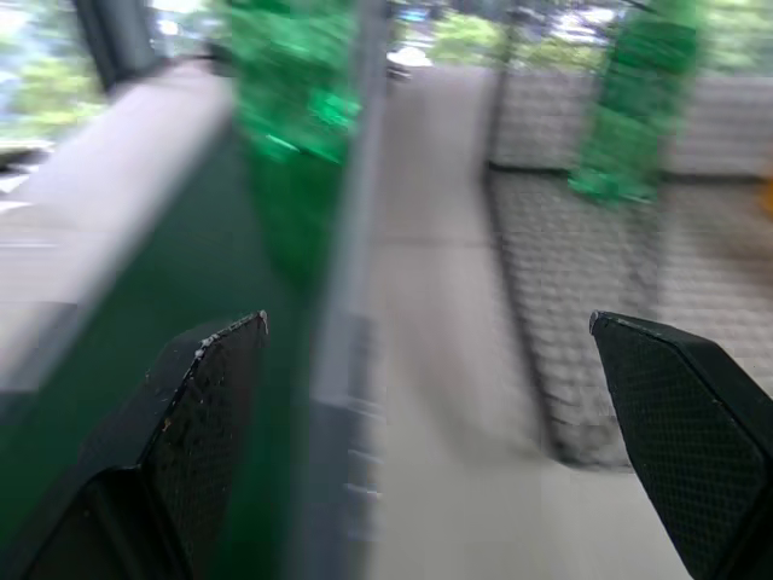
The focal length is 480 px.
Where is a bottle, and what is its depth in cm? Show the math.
Pixel: (654, 54)
Opposite edges: (600, 84), (680, 110)
Size in the image = √((680 − 600)² + (110 − 84)²) = 84 px
True size ≈ 5.3 cm
Depth = focal length × true size / size in the image = 480 × 5.3 / 84 = 30.3 cm
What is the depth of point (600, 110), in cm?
33.0
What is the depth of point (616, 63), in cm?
30.8
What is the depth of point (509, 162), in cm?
40.3
